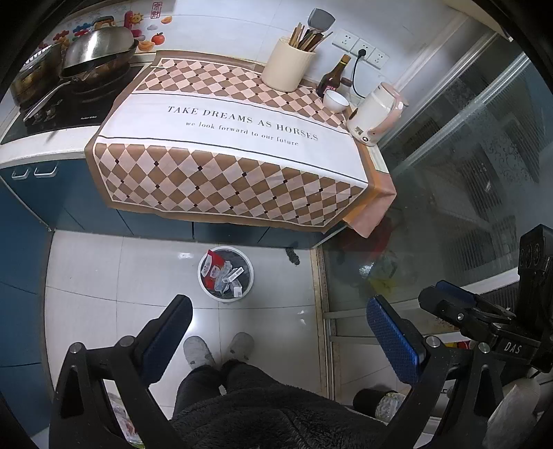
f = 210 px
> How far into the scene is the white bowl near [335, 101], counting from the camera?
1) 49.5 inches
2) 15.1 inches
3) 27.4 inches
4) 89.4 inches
3
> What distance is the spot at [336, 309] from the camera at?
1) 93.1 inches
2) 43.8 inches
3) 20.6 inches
2
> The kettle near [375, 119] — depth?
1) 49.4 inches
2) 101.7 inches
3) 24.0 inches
3
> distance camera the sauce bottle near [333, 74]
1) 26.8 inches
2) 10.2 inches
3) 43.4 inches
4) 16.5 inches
1
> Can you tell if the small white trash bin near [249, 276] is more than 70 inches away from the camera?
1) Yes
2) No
2
